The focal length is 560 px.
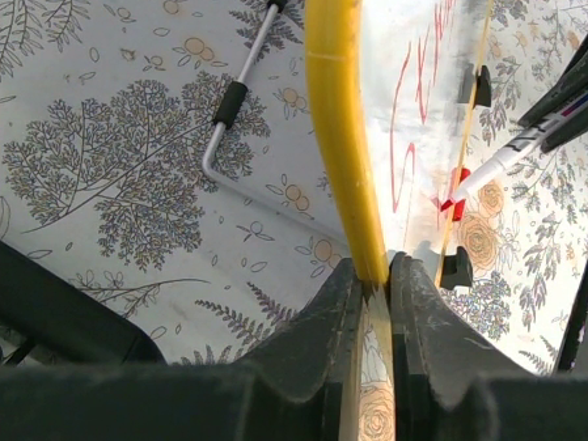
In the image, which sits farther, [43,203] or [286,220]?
[286,220]

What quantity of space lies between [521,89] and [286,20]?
0.229 m

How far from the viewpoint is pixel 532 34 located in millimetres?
494

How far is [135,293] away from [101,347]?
3.8 centimetres

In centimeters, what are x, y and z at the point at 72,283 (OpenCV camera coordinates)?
(-9.2, 2.6, 25.8)

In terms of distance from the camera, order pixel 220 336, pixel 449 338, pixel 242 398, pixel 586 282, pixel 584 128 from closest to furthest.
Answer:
1. pixel 242 398
2. pixel 449 338
3. pixel 584 128
4. pixel 220 336
5. pixel 586 282

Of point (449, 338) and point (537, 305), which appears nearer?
point (449, 338)

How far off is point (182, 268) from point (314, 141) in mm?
109

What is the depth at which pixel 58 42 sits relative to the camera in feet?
0.925

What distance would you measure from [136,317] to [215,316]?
36 mm

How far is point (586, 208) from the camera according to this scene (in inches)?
18.24

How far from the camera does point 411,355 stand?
0.080 m

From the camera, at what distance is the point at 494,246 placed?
0.391 meters

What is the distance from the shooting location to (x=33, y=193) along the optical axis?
0.261 metres

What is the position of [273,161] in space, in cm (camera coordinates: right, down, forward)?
(-1.0, -3.3, 32.0)

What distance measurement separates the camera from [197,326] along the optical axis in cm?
27.7

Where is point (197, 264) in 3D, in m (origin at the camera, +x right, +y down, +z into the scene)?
(-0.045, 0.021, 0.286)

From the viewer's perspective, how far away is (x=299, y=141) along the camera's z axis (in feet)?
1.087

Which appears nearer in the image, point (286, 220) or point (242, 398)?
point (242, 398)

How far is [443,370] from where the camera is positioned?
0.071m

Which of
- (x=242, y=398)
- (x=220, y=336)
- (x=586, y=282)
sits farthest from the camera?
(x=586, y=282)

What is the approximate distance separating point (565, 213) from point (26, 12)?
0.398 metres

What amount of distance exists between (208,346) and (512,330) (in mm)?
219
